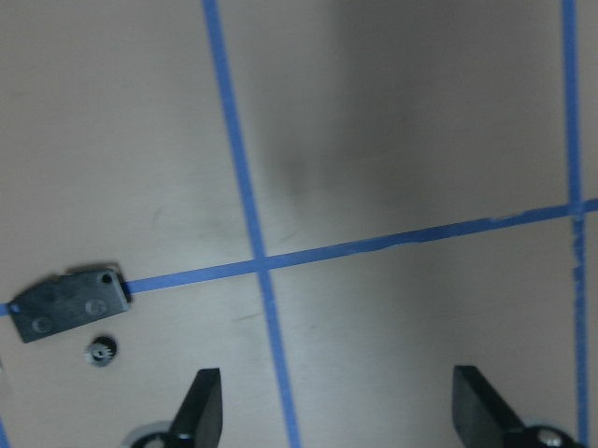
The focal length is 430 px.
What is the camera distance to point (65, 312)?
32.9cm

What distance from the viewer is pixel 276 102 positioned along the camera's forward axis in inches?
12.11

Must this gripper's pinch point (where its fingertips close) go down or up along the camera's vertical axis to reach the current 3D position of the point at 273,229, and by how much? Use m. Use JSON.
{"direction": "up", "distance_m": 0.055}

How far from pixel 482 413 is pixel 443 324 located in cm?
23.2

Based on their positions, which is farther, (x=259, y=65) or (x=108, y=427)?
(x=108, y=427)

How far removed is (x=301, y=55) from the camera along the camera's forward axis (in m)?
0.30

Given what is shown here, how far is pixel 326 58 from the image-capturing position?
0.990ft

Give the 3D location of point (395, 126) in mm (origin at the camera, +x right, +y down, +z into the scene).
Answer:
(68, -72, 312)

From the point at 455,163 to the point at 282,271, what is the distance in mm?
152

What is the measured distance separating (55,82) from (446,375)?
1.215 feet

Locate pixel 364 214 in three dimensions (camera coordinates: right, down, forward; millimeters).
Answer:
(48, -9, 326)

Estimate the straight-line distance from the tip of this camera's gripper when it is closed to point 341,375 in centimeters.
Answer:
20.5

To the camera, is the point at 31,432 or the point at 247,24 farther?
the point at 31,432

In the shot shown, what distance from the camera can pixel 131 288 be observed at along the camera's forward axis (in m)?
0.34

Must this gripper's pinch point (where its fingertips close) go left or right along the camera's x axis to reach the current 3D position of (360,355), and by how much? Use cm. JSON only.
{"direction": "right", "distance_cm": 3.5}

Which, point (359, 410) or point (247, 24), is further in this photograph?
point (359, 410)

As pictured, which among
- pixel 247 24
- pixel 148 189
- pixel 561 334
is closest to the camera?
pixel 247 24

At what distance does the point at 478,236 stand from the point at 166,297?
24.5 cm

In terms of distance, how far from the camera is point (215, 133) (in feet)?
1.02

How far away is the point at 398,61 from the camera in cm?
30.3

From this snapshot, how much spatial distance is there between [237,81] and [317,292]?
16.7cm

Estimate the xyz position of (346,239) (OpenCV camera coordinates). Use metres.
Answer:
(0.034, 0.010, 0.329)

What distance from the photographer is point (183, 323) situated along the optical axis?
0.34 meters

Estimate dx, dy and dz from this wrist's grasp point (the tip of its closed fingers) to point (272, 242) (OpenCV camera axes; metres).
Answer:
(-0.035, -0.045, 0.169)

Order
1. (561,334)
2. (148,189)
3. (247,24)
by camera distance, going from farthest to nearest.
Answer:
(561,334), (148,189), (247,24)

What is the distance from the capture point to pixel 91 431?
36.1 cm

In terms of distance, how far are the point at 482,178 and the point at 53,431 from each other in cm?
40.1
